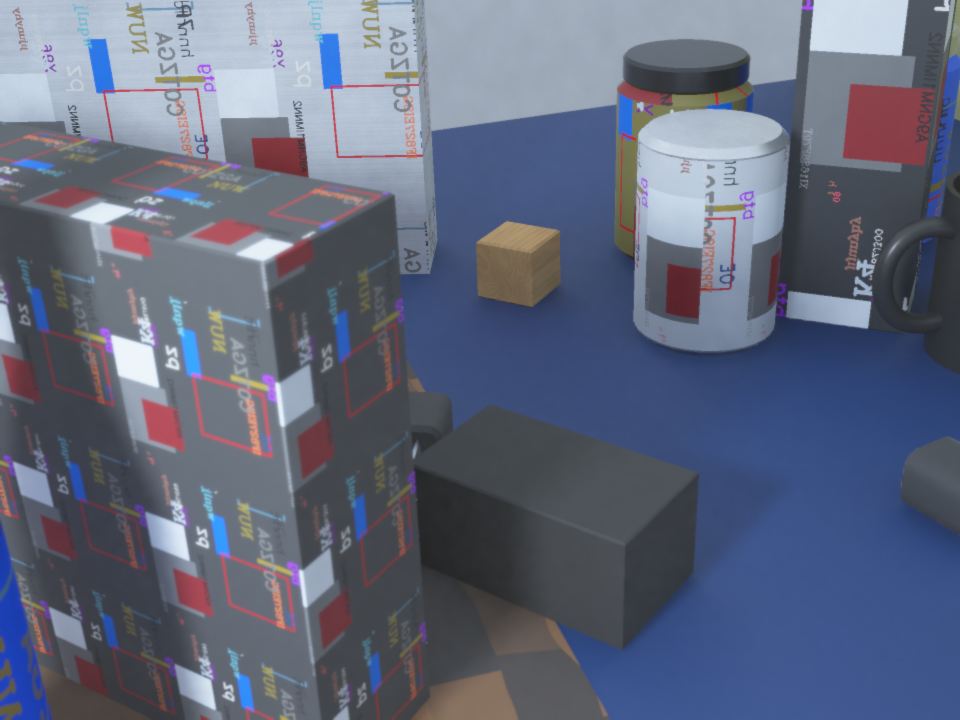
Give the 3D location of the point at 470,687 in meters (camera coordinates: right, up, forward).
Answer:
(-0.003, -0.112, 0.421)

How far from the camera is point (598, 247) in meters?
0.77

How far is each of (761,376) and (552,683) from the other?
244 millimetres

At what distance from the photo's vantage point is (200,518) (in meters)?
0.35

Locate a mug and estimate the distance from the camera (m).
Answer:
(943, 284), 0.601 m

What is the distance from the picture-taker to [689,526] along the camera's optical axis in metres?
0.46

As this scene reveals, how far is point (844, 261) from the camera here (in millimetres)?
640

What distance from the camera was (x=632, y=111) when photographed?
69.7 centimetres

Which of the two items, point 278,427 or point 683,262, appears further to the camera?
point 683,262

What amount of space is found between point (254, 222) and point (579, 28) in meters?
2.91

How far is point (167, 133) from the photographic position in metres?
0.70

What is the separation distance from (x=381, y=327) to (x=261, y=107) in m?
0.39

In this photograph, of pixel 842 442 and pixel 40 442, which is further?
pixel 842 442

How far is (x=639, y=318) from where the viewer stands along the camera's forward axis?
646 mm

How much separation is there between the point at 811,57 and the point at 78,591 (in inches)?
16.48

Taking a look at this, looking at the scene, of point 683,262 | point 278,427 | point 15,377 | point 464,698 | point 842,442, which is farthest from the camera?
point 683,262

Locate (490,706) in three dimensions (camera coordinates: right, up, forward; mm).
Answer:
(4, -116, 412)

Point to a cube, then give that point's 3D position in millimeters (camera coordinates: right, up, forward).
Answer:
(518,263), at (21, 53, 680)

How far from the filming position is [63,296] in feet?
1.11
